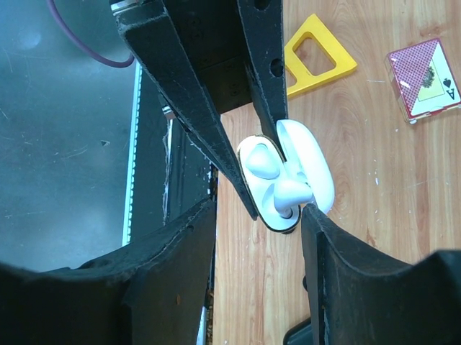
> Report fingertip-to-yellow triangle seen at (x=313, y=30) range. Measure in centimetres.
34.1 cm.
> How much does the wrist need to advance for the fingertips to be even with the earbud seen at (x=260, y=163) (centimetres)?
2.0 cm.
